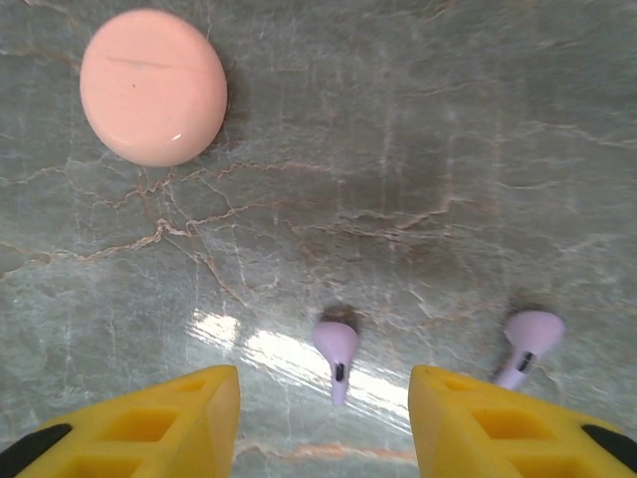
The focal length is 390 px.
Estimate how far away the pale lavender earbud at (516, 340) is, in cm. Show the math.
True span ≈ 1.3 cm
Edge pixels: (505, 330), (537, 360)
Span in pixels = √((537 - 505)² + (360 - 330)²) = 44 px
Distance from the camera = focal length · true span / span in pixels = 390 · 1.3 / 44 = 11.5 cm
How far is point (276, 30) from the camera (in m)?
0.131
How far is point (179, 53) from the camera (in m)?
0.118
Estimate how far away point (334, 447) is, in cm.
15.0
